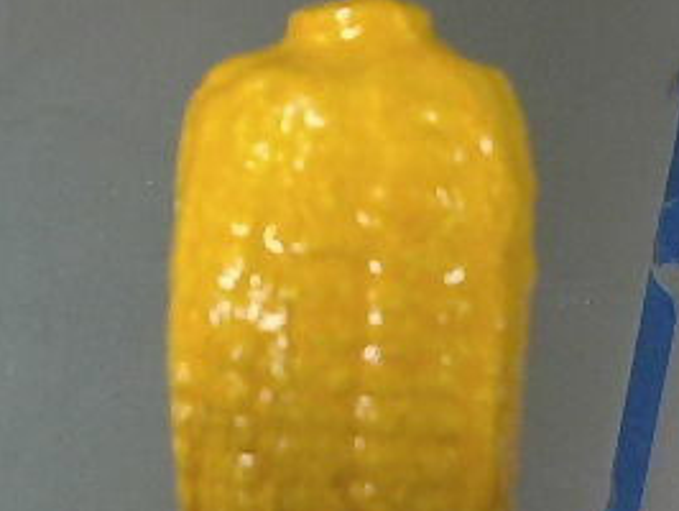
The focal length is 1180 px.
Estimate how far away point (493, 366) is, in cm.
13.3
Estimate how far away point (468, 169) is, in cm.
13.2
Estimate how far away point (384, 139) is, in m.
0.132
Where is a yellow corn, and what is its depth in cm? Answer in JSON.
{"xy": [348, 387], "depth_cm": 13.1}
